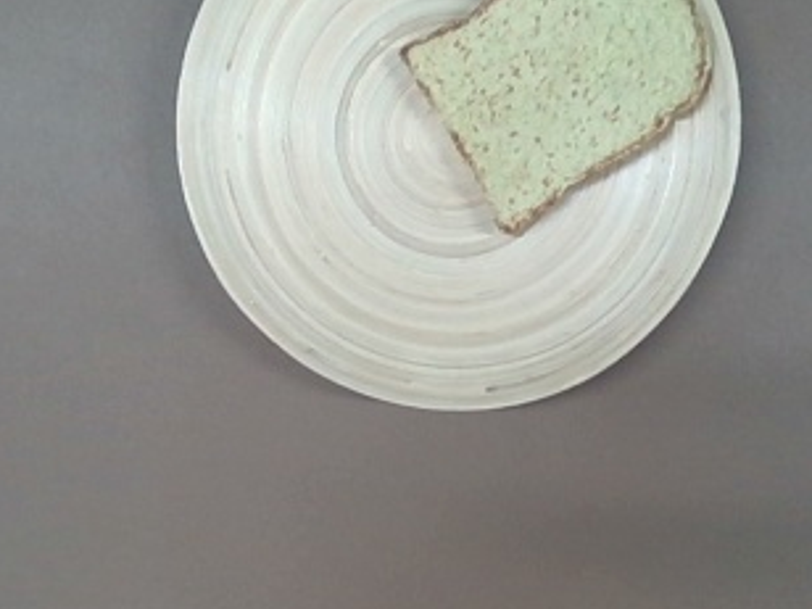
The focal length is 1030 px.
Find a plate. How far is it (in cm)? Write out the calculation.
Pixel: (338, 217)
Edge pixels: (177, 119), (739, 119)
Size in the image = 739 − 177 = 562 px
True size ≈ 30.3 cm
Distance = focal length × true size ÷ size in the image = 1030 × 30.3 ÷ 562 = 55.5 cm
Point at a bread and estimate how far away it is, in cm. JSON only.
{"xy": [573, 67], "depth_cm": 53.9}
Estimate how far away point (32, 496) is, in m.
0.633
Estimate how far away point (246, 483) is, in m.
0.630
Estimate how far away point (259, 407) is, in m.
0.622
